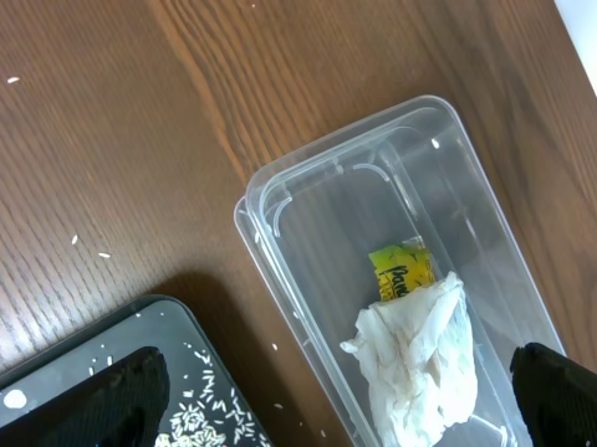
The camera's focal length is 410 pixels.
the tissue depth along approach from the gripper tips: 0.157 m
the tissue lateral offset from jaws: right 0.056 m
